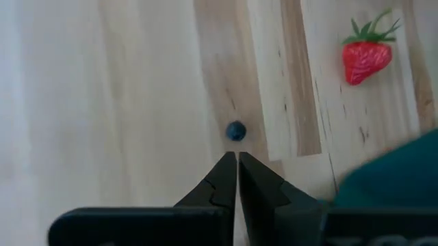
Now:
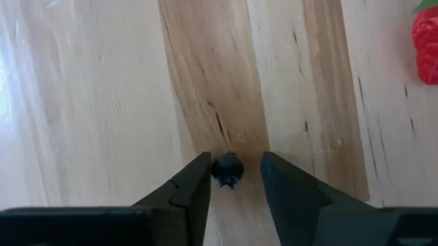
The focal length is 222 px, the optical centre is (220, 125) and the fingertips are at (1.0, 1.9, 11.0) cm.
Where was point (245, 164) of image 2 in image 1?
[247, 128]
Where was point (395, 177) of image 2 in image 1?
[336, 139]
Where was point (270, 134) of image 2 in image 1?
[264, 111]
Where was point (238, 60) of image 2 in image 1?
[245, 65]
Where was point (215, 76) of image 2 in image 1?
[230, 74]
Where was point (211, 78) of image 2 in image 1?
[228, 75]
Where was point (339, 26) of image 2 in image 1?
[304, 50]
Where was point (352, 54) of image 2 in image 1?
[311, 65]
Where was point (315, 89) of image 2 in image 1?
[290, 83]
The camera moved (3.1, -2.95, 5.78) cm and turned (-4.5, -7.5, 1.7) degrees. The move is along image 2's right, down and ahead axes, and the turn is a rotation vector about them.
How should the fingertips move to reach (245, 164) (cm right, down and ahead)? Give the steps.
Same point in image 1: (247, 128)
Lens distortion: small
Without the rotation = (247, 128) rotated by (4.5, 7.5, -1.7) degrees = (277, 109)
Parallax in y = 109 - 164 = -55 px
Pixels from centre = 109 - 125 = -16 px
Depth = (focal length × move down - pixels from centre × move ahead) / parallax = (222 × (-2.95) - (-16) × 5.78) / (-55) = (-654.9 - (-92.48)) / (-55) = -562.42 / (-55) = 10.2 cm
Right of the camera = (x - centre x) × depth / focal length = (245 - 220) × 10.2 / 222 = 1.1 cm
Down from the camera = (y - centre y) × depth / focal length = (164 - 125) × 10.2 / 222 = 1.8 cm
From the fingertips = (right, down, depth) - fingertips = (1.1, 1.8, 10.2) - (1.0, 1.9, 11.0) = (0.1, -0.1, -0.8) cm
Would the fingertips close on that exact spot? yes
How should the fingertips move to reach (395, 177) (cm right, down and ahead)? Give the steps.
Same point in image 1: (336, 139)
Lens distortion: small
Without the rotation = (336, 139) rotated by (4.5, 7.5, -1.7) degrees = (376, 118)
Parallax in y = 118 - 177 = -59 px
Pixels from centre = 118 - 125 = -7 px
Depth = (focal length × move down - pixels from centre × move ahead) / parallax = (222 × (-2.95) - (-7) × 5.78) / (-59) = (-654.9 - (-40.46)) / (-59) = -614.44 / (-59) = 10.4 cm
Right of the camera = (x - centre x) × depth / focal length = (395 - 220) × 10.4 / 222 = 8.2 cm
Down from the camera = (y - centre y) × depth / focal length = (177 - 125) × 10.4 / 222 = 2.4 cm
From the fingertips = (right, down, depth) - fingertips = (8.2, 2.4, 10.4) - (1.0, 1.9, 11.0) = (7.2, 0.5, -0.6) cm
Would the fingertips close on that exact spot? no
